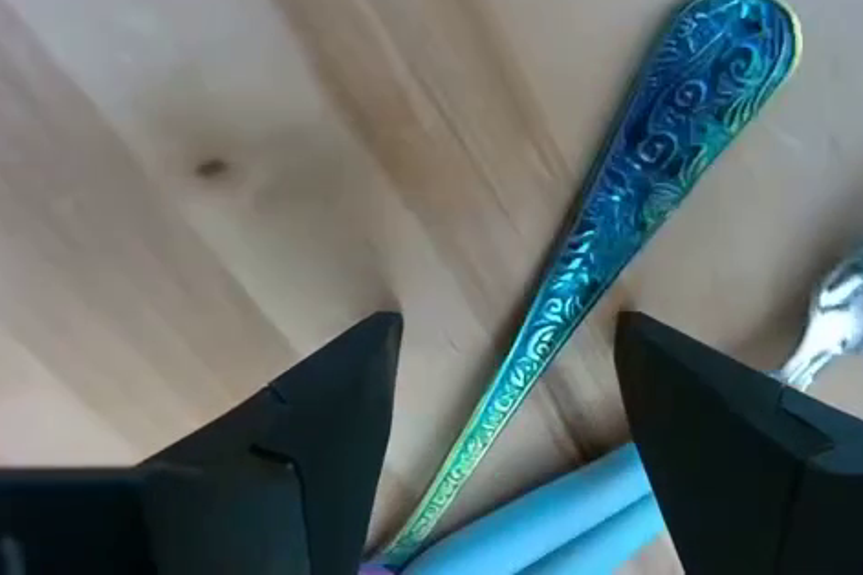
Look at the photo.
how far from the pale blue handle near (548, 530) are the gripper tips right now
0.04 m
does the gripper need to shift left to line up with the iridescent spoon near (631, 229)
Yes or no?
no
